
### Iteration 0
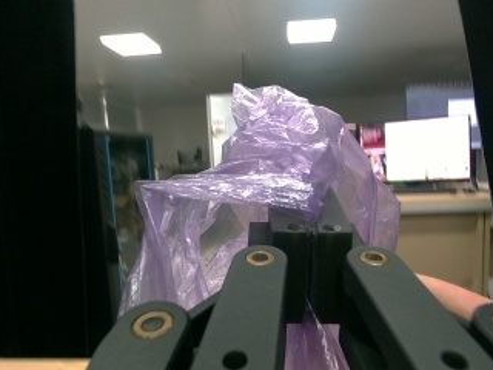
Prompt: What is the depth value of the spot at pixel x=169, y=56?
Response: about 4.69m


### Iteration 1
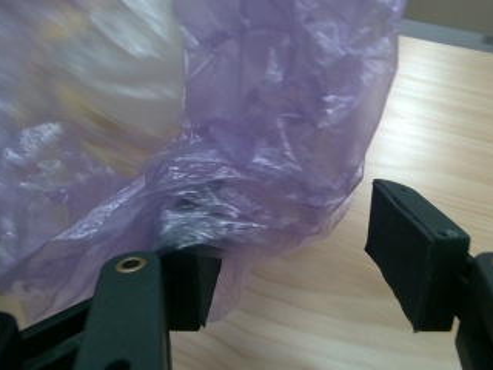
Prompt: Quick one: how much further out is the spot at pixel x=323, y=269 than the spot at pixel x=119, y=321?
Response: about 0.12m

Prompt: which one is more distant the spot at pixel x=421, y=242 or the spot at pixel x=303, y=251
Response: the spot at pixel x=303, y=251

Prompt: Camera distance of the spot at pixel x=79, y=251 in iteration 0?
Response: about 1.45m

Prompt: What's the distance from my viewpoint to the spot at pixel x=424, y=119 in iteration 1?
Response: about 0.28m

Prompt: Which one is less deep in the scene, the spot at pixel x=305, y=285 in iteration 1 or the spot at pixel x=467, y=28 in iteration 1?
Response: the spot at pixel x=305, y=285 in iteration 1

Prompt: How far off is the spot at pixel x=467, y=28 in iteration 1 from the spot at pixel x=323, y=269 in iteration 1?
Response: about 1.56m

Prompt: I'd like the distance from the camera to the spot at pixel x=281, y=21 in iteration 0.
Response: about 4.17m

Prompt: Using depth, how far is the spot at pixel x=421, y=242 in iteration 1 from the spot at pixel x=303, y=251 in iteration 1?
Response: about 0.12m

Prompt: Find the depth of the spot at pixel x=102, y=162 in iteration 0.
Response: about 1.53m

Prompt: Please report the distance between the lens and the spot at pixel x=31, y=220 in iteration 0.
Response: about 1.45m

